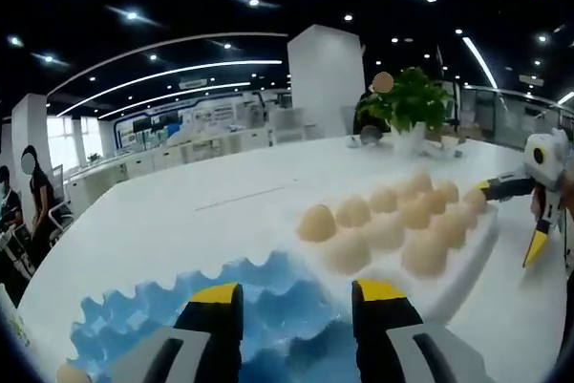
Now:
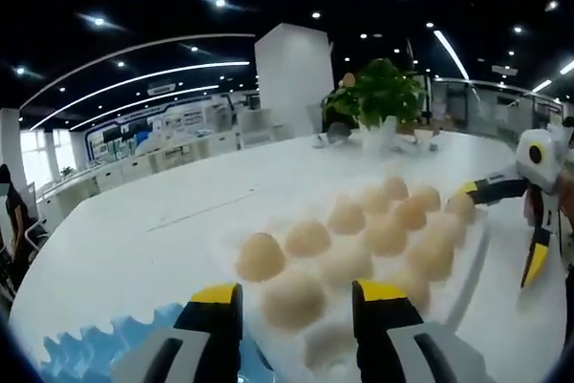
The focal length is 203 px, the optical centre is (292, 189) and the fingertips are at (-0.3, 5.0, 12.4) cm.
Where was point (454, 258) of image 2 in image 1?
[466, 236]
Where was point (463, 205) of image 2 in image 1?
[477, 199]
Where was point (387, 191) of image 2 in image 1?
[416, 184]
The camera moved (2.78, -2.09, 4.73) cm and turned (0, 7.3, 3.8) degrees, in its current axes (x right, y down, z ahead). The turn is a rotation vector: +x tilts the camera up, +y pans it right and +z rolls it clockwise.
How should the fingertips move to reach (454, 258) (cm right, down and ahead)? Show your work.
Same point in image 1: (466, 236)
Lens distortion: too large to triangulate
Depth by eye ≈ 13.0 cm
Right of the camera ≈ 14.3 cm
Down from the camera ≈ 6.1 cm
From the fingertips = (right, down, depth) - fingertips = (14.3, 6.1, 13.0) - (-0.3, 5.0, 12.4) = (14.6, 1.1, 0.6) cm
Between the fingers? no
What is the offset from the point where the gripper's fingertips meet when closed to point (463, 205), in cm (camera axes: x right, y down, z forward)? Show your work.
Same point in image 1: (477, 199)
Lens distortion: too large to triangulate
Depth by eye ≈ 17.1 cm
Right of the camera ≈ 19.6 cm
Down from the camera ≈ 1.8 cm
From the fingertips = (right, down, depth) - fingertips = (19.6, 1.8, 17.1) - (-0.3, 5.0, 12.4) = (19.9, -3.2, 4.7) cm
Between the fingers? no
